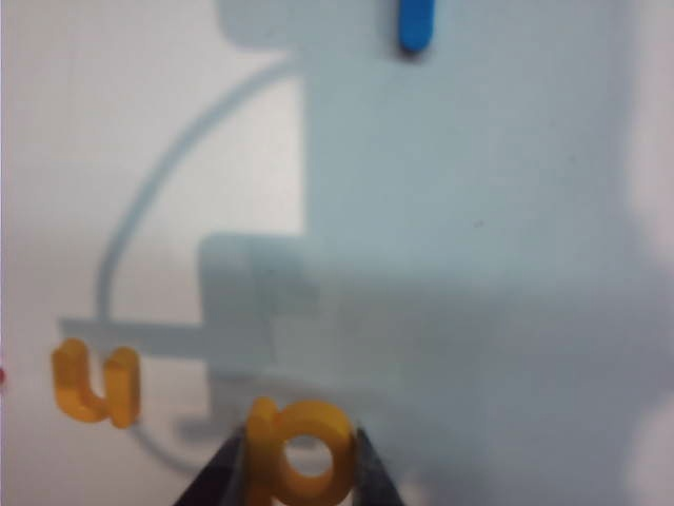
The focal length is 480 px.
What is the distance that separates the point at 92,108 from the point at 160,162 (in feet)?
0.064

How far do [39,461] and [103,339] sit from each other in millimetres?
54

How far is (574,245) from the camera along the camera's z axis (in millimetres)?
112

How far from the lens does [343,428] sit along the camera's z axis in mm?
108

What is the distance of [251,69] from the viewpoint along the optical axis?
10.7 centimetres

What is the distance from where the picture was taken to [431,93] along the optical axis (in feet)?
0.344

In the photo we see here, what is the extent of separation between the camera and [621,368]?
12.1 cm

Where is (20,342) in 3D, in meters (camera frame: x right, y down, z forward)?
(-0.092, 0.026, 0.136)

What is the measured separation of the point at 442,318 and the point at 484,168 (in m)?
0.039

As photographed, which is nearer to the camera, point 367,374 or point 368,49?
point 368,49

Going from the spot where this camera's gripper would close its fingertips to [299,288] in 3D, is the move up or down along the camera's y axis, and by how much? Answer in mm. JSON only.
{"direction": "up", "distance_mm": 28}

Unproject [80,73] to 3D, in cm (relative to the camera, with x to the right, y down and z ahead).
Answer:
(-6.0, -4.1, 11.1)

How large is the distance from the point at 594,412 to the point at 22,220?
156 millimetres

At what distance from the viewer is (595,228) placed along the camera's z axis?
111 millimetres

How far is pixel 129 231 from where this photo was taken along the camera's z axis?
0.122 metres

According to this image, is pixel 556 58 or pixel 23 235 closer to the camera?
pixel 556 58

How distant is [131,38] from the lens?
0.352ft

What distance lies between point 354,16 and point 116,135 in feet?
0.203

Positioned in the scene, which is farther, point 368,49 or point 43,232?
point 43,232

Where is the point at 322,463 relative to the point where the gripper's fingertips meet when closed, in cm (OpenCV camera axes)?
(0.3, 2.3, 4.2)

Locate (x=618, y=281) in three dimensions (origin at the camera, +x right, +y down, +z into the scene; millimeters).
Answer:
(65, 7, 114)

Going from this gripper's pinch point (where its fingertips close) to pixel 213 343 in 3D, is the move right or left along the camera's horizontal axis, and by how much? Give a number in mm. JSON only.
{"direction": "left", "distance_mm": 26}

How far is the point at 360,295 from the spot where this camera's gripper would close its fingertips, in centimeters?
3.9

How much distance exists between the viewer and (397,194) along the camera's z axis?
0.369 ft

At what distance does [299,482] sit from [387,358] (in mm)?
36
